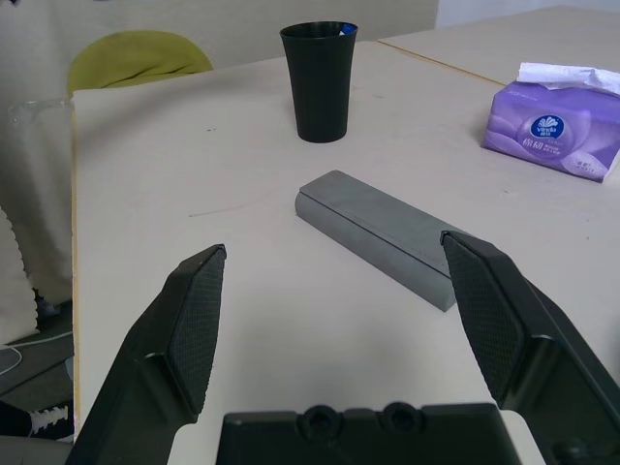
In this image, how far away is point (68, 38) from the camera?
36.95 inches

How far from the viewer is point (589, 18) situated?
2.781 feet

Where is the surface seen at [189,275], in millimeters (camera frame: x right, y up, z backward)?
(-31, -12, -102)

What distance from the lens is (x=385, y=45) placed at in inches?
30.59

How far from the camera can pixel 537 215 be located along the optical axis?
0.327m

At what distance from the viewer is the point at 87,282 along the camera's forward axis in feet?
0.970

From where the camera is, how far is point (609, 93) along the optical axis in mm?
349

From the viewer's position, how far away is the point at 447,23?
4.503 feet

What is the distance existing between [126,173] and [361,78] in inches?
15.74

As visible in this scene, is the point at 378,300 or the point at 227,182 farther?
the point at 227,182

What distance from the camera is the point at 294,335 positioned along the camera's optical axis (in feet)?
0.813

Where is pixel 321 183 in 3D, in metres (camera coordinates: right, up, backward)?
(0.015, 0.043, -0.337)

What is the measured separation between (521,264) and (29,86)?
119.6 centimetres

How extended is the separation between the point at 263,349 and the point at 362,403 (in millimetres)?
70

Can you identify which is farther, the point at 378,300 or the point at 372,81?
the point at 372,81

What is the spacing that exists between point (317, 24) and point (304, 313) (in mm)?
342

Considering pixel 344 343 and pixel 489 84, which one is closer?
pixel 344 343
